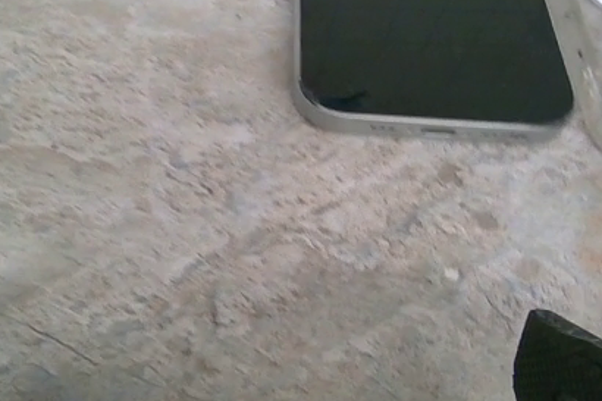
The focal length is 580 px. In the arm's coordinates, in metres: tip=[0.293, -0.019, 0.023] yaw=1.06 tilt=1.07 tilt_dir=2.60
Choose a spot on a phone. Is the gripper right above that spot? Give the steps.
Phone: pixel (426, 31)
Going straight down, the gripper lands at: (235, 373)
Offset right in the image ≈ 0.051 m
Offset up in the image ≈ 0.085 m
Image right, in the arm's axes = (cos(yaw), sin(yaw)) = (cos(1.06), sin(1.06)) = (0.489, 0.872)
Image up, in the arm's axes = (-sin(yaw), cos(yaw)) = (-0.872, 0.489)
Move = offset right × image right + offset up × image up = 0.051 × (0.489, 0.872) + 0.085 × (-0.872, 0.489) = (-0.049, 0.086) m
New position = tip + move = (0.293, -0.019) + (-0.049, 0.086) = (0.244, 0.067) m
Length of the move = √((-0.049)² + 0.086²) = 0.099 m
Lined up (within 0.02 m)? 0.099 ≥ 0.02, so no
